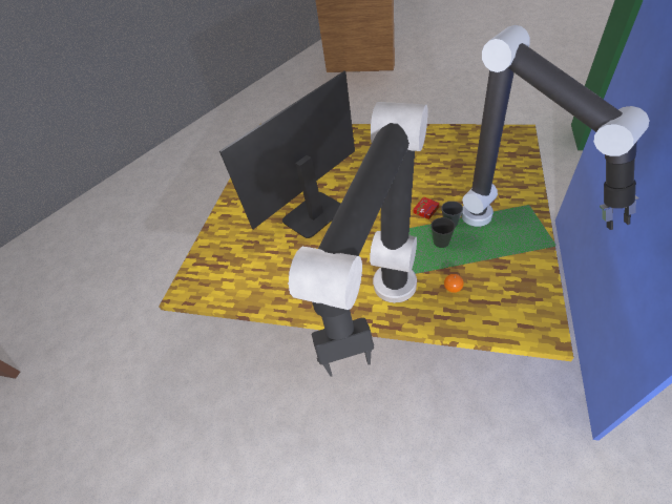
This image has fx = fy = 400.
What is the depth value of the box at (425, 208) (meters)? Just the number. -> 1.54
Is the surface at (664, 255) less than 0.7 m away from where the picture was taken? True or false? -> false
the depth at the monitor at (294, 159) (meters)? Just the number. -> 1.40
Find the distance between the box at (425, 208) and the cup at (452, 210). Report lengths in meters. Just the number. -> 0.10
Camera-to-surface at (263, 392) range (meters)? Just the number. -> 1.83
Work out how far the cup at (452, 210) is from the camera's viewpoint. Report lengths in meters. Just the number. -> 1.50
